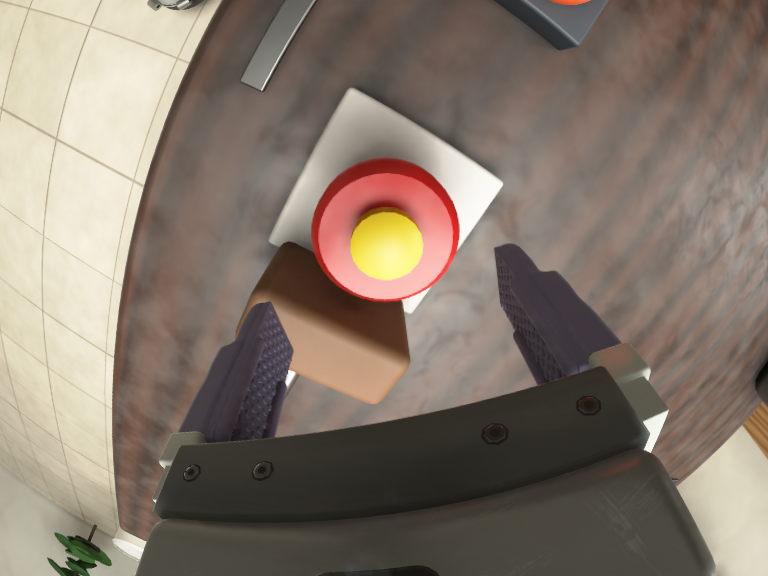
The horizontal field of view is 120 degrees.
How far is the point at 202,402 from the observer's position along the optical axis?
9.8 cm

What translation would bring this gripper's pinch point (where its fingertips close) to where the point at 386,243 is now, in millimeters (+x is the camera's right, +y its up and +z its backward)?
(0, 27, -20)

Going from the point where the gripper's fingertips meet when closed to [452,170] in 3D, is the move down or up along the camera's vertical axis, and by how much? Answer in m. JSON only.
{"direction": "up", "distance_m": 0.082}

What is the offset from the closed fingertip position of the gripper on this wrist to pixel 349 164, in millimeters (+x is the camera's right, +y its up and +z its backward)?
(-23, 85, -69)

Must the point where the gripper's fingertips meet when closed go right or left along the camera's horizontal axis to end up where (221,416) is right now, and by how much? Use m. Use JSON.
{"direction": "left", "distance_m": 0.048}

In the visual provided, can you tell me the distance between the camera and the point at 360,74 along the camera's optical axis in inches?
8.21

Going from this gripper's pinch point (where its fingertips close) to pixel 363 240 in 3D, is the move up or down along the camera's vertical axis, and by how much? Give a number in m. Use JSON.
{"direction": "up", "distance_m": 0.029}

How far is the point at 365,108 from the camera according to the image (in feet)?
0.677

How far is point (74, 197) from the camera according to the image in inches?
36.37

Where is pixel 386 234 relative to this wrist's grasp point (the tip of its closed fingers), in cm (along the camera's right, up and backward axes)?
(0.0, 3.1, -1.8)

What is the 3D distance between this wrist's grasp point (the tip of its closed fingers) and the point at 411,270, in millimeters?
47

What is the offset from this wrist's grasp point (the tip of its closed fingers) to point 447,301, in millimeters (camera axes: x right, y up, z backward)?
(49, -5, -135)

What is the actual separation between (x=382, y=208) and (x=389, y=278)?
36 mm

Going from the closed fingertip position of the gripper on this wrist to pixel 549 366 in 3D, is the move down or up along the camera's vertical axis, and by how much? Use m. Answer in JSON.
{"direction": "down", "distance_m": 0.017}

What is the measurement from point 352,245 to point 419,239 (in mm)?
33

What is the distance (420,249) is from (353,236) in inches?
1.32

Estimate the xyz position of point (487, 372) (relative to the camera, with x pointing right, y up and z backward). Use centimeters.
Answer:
(9.7, -7.9, -32.6)

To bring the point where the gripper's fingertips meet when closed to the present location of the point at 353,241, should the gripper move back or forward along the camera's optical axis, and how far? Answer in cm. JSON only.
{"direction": "forward", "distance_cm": 2.2}

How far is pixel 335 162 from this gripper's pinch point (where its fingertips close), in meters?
0.114

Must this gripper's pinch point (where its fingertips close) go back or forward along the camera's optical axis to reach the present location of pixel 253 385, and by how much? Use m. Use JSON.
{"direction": "back", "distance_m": 0.037}
